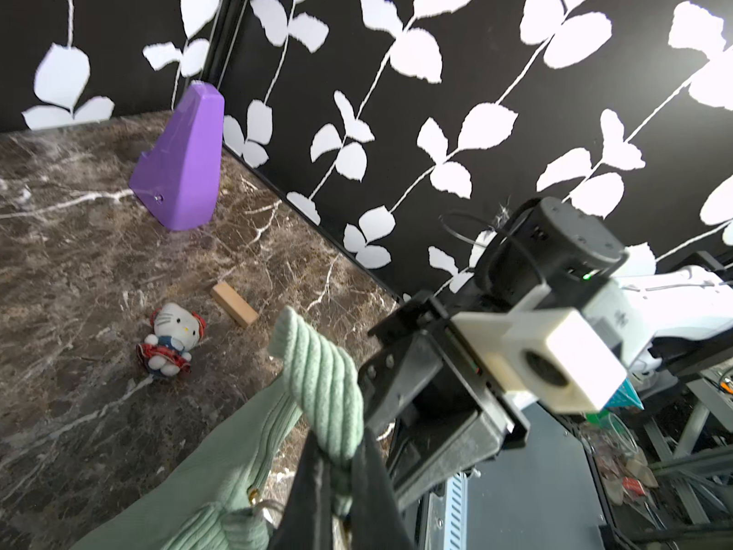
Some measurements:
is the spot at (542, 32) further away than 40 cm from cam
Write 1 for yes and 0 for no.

1

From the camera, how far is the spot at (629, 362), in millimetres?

127 mm

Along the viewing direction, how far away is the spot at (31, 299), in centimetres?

30.8 cm

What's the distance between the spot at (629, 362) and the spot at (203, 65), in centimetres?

84.0 cm

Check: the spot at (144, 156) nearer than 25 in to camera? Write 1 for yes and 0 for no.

1

